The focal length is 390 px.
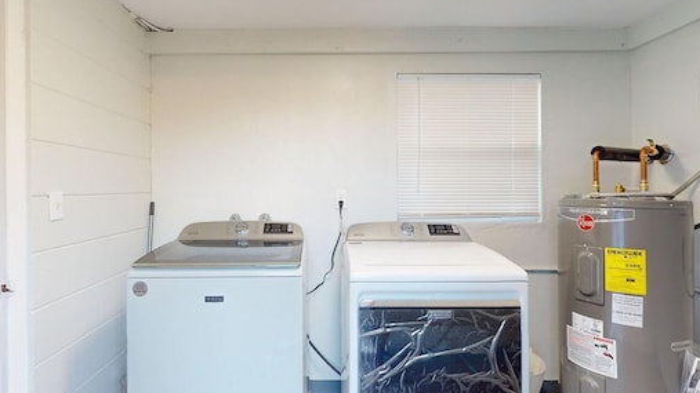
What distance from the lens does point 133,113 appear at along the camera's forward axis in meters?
2.09

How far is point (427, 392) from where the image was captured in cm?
151

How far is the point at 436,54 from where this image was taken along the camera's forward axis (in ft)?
7.75

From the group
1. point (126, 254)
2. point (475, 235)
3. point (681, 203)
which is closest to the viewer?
point (681, 203)

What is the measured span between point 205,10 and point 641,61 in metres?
2.49

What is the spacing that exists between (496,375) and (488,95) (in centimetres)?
160

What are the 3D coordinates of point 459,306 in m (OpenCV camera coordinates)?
(0.40, 0.41, 1.50)

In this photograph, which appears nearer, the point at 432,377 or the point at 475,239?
the point at 432,377

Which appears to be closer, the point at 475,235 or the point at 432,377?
the point at 432,377

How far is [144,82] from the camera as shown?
7.25 feet

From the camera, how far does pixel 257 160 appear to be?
7.65ft

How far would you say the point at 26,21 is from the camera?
1.33 metres

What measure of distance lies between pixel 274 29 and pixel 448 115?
1.17 meters

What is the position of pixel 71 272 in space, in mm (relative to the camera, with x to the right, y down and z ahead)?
(-1182, 321, 1586)

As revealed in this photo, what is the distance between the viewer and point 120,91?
196 cm

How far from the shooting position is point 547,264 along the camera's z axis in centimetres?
244

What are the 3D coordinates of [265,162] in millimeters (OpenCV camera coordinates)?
(-519, -212, 2334)

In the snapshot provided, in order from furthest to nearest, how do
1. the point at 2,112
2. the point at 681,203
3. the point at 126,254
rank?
the point at 126,254 > the point at 681,203 > the point at 2,112

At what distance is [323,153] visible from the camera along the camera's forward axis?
235 cm

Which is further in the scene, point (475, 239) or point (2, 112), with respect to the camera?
point (475, 239)

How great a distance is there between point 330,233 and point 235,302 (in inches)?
35.4

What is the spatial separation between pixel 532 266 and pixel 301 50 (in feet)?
6.23

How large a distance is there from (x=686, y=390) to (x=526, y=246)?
93 cm
